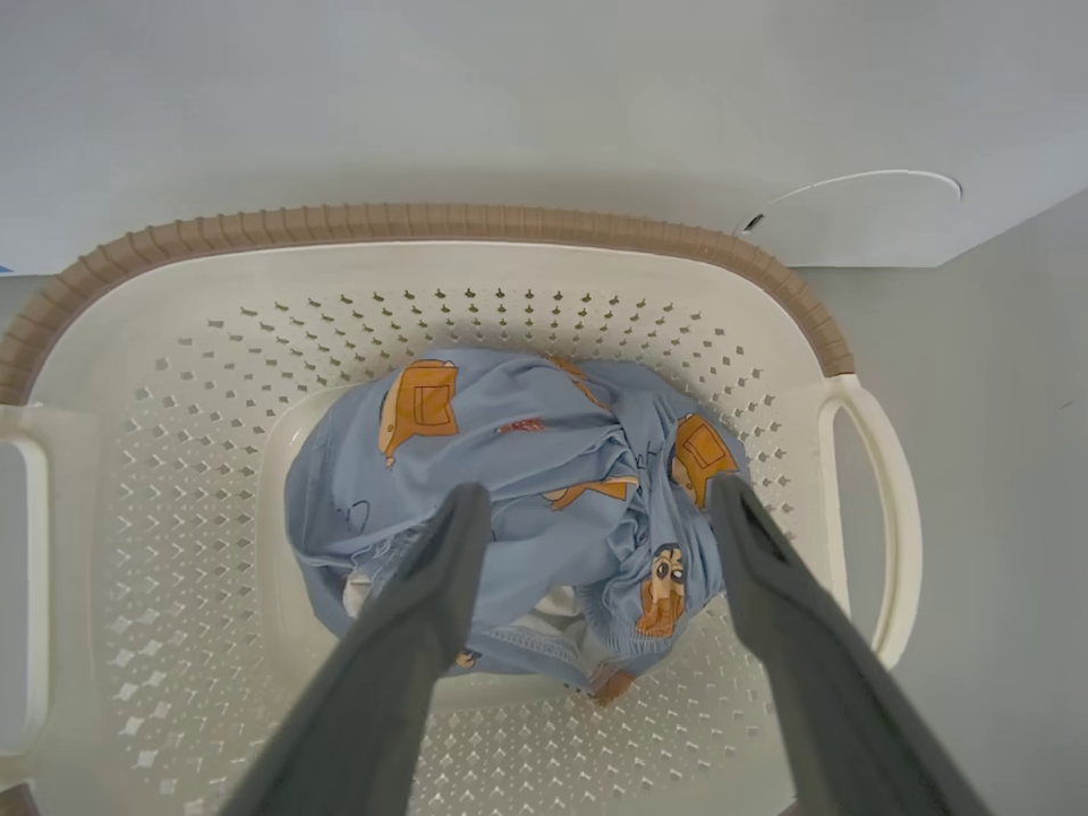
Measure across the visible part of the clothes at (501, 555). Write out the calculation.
Actual span ≈ 15.7 cm
Edges: (479, 672), (540, 356)
Span in the image = √((540 - 479)² + (672 - 356)²) = 322 px
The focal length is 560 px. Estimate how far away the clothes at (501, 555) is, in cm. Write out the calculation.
Depth = focal length × actual span / span in the image = 560 × 15.7 / 322 = 27.3 cm
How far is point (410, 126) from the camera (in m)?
0.185
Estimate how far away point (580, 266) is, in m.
0.223
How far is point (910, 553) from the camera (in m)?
0.191
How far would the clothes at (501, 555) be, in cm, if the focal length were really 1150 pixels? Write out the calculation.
Depth = focal length × actual span / span in the image = 1150 × 15.7 / 322 = 56.1 cm
